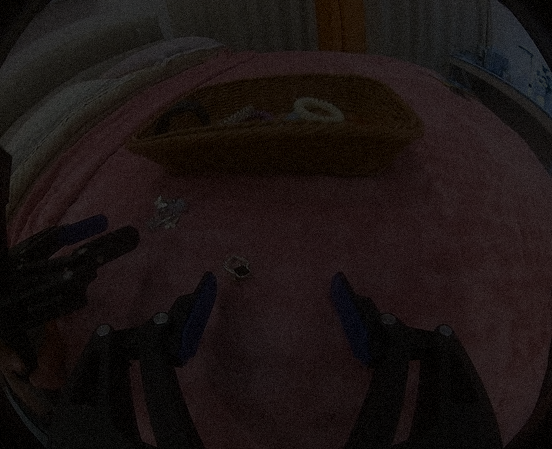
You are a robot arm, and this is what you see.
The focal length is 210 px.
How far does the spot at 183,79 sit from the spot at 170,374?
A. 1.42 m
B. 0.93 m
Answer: B
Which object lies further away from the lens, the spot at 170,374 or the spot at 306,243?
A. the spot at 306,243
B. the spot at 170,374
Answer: A
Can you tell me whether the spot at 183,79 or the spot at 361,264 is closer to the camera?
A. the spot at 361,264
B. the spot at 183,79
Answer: A
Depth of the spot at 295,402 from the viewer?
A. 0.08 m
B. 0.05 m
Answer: A
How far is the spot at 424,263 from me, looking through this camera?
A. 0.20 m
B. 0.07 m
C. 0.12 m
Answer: C
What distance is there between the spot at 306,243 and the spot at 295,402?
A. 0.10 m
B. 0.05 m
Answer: A
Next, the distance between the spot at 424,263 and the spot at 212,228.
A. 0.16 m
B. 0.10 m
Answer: A
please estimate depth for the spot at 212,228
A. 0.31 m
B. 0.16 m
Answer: B
